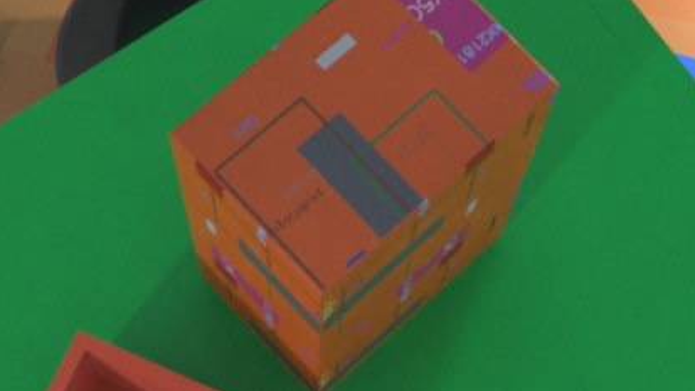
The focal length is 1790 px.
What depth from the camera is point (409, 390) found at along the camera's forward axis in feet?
2.120

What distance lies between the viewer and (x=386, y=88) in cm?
50.4

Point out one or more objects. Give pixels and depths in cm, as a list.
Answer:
- box (360,164): 49.7 cm

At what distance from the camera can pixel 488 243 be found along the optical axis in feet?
2.153

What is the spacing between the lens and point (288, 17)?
0.686 m

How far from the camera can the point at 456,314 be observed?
0.654 meters

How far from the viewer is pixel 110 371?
24.32 inches

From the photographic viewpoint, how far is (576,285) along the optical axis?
0.658 meters

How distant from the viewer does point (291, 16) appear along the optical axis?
68.6 centimetres
